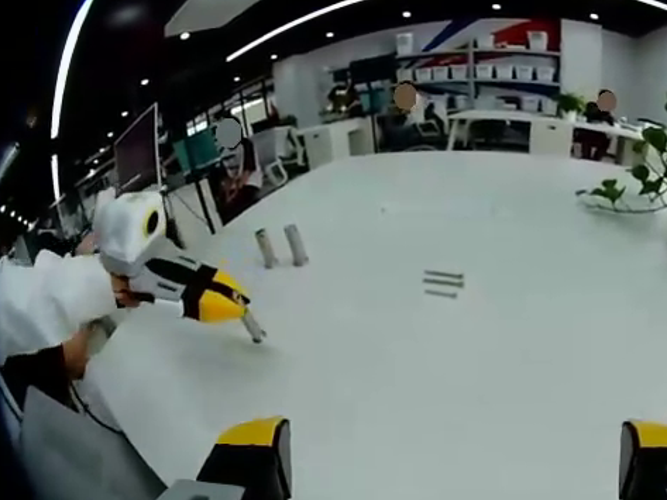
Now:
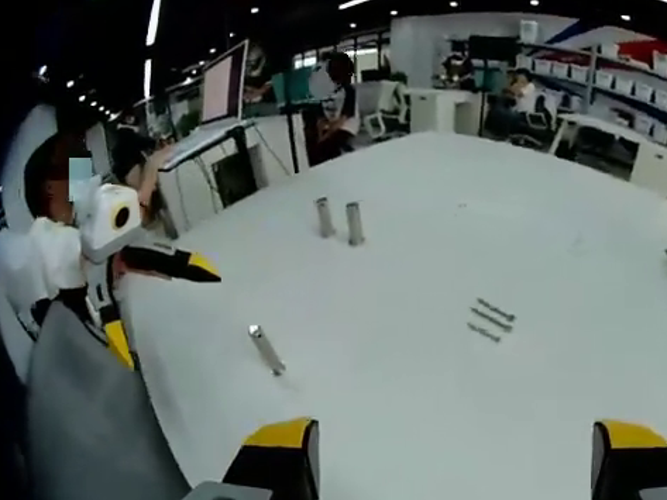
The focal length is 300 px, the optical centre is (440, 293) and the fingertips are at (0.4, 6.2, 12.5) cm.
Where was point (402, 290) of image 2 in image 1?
[356, 285]
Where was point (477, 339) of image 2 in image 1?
[435, 300]
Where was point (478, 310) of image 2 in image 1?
[429, 279]
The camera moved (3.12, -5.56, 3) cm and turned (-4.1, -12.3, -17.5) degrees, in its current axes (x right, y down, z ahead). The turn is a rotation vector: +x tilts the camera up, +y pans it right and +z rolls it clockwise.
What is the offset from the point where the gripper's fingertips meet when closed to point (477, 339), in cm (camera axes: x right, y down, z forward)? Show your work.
Match in image 1: (435, 300)
Lens distortion: small
Corrected for the turn = (435, 300) rotated by (4.1, 12.3, 17.5) degrees = (501, 287)
Shift in y = 287 - 339 = -52 px
Pixels from centre = 287 - 293 = -6 px
Depth = (focal length * move down - pixels from centre * move ahead) / shift = (300 * (-5.56) - (-6) * 3) / (-52) = (-1668 - (-18)) / (-52) = -1650 / (-52) = 31.7 cm
Right of the camera: about 4.0 cm
Down from the camera: about 5.0 cm
From the fingertips = (right, down, depth) - fingertips = (4.0, 5.0, 31.7) - (0.4, 6.2, 12.5) = (3.6, -1.2, 19.2) cm
Is that point where the fingertips would close? no
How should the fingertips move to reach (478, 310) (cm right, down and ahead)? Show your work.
Match in image 1: (429, 279)
Lens distortion: small
Corrected for the turn = (429, 279) rotated by (4.1, 12.3, 17.5) degrees = (501, 264)
Shift in y = 264 - 310 = -46 px
Pixels from centre = 264 - 293 = -29 px
Depth = (focal length * move down - pixels from centre * move ahead) / shift = (300 * (-5.56) - (-29) * 3) / (-46) = (-1668 - (-87)) / (-46) = -1581 / (-46) = 34.4 cm
Right of the camera = (x - centre x) * depth / focal length = (478 - 440) * 34.4 / 300 = 4.4 cm
Down from the camera = (y - centre y) * depth / focal length = (310 - 293) * 34.4 / 300 = 1.9 cm
From the fingertips = (right, down, depth) - fingertips = (4.4, 1.9, 34.4) - (0.4, 6.2, 12.5) = (4.0, -4.3, 21.9) cm
Is that point where the fingertips would close? no
